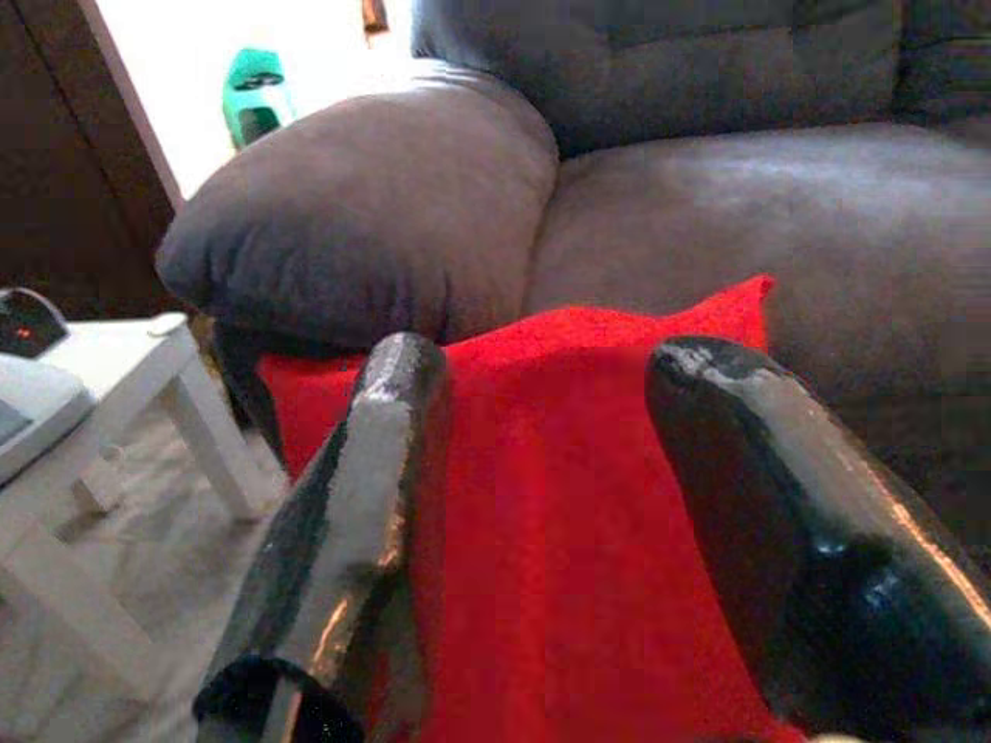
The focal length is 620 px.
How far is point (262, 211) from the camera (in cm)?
43.1
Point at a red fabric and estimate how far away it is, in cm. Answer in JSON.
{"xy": [569, 618], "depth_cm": 37.2}
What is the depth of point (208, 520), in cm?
94.4
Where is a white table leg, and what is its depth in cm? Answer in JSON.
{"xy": [191, 398], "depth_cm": 80.9}
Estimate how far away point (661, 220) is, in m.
0.574
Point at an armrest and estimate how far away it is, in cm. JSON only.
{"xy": [380, 217], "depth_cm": 43.4}
